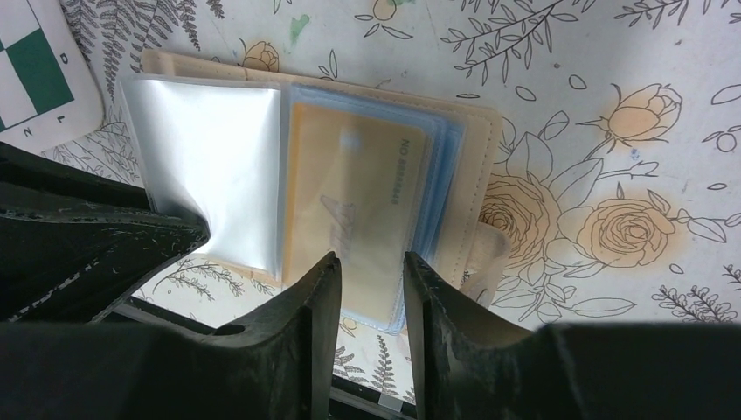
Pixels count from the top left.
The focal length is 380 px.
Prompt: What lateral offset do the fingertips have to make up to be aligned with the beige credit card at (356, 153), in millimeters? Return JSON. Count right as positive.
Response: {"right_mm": -6}

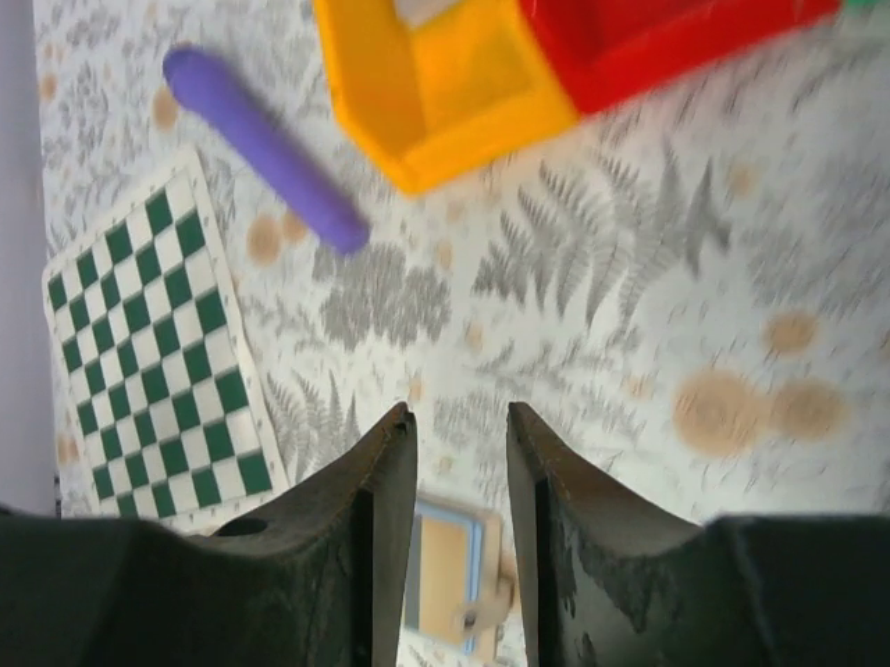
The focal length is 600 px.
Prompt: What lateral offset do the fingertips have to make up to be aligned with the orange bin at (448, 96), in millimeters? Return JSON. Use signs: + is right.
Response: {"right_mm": -10}

